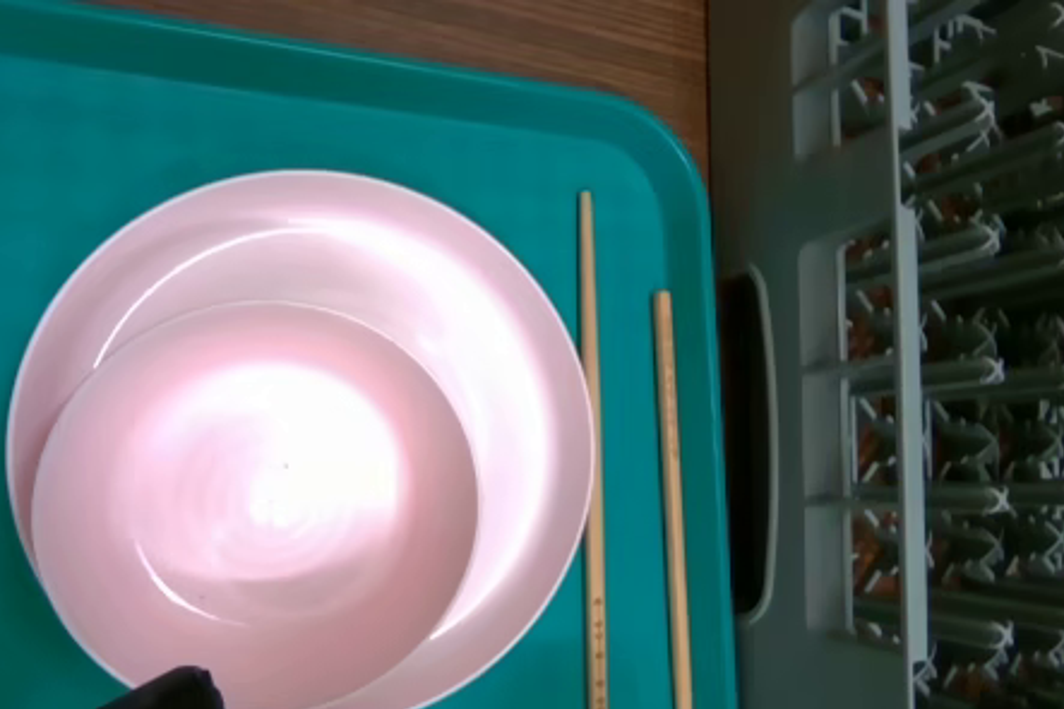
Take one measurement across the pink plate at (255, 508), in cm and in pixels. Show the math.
Real span ≈ 13.2 cm
Opposite edges: (51, 439), (464, 576)
Span in pixels = √((464 - 51)² + (576 - 439)²) = 435 px
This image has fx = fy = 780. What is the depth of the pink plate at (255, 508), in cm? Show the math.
Distance from the camera = focal length · real span / span in pixels = 780 · 13.2 / 435 = 23.7 cm
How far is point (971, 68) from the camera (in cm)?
39.7
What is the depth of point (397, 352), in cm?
28.6
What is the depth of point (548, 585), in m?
0.291
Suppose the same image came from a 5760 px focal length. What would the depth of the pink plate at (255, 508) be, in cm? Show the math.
Distance from the camera = focal length · real span / span in pixels = 5760 · 13.2 / 435 = 174.8 cm
